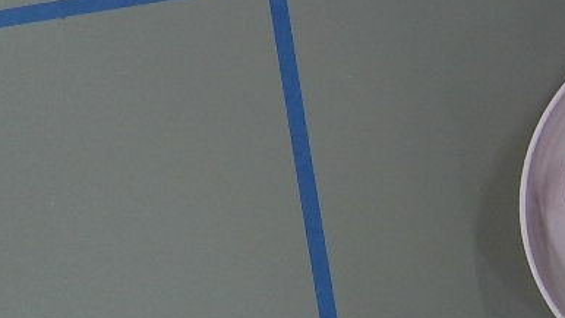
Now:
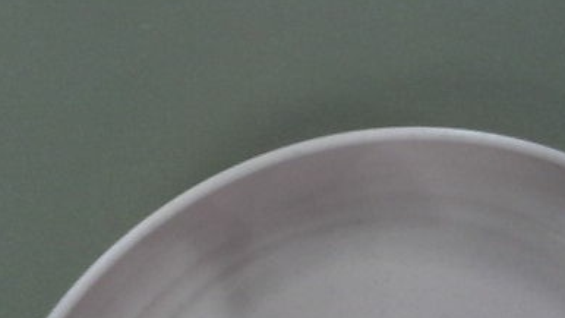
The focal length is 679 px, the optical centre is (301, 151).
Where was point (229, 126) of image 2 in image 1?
out of view
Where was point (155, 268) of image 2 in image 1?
out of view
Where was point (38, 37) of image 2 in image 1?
out of view
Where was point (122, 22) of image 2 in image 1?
out of view
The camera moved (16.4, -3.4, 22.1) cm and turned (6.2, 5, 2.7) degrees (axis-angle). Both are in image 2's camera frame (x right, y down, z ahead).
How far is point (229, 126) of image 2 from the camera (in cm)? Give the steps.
Same point in image 1: out of view, so can't triangulate
Depth ≈ 18.6 cm
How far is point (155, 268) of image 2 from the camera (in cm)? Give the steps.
Same point in image 1: out of view, so can't triangulate
Depth ≈ 16.5 cm
